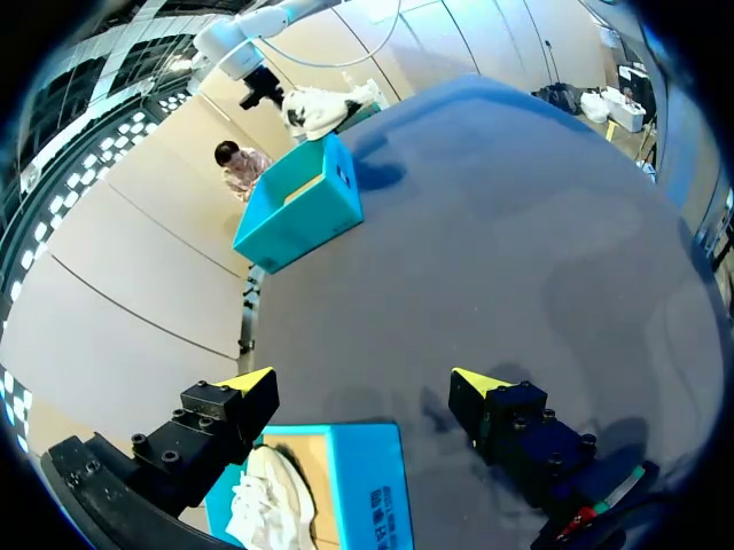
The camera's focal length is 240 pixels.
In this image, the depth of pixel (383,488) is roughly 0.196 m.
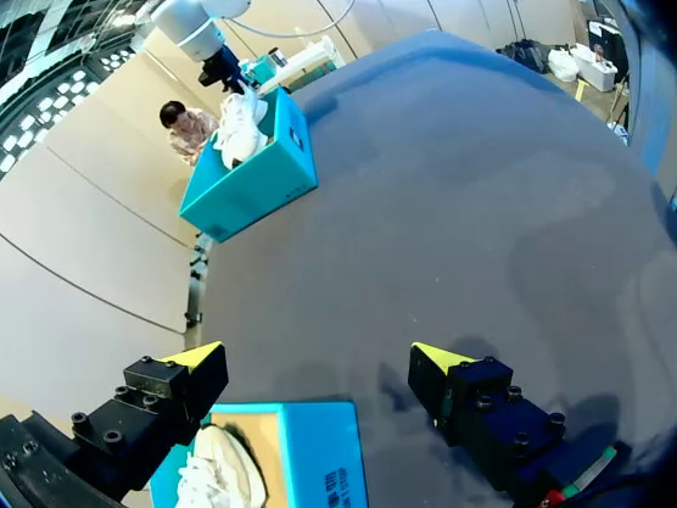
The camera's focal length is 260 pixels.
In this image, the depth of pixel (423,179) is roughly 0.406 m.
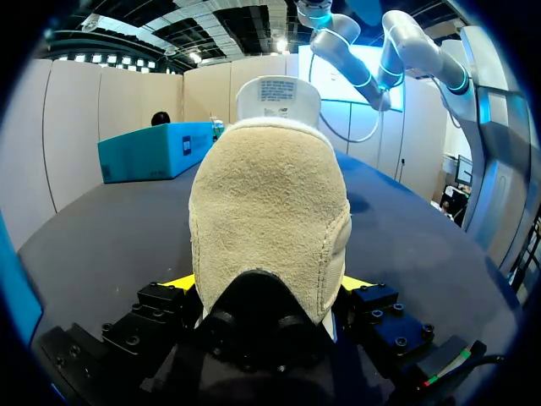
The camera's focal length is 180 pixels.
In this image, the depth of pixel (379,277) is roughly 0.140 m.
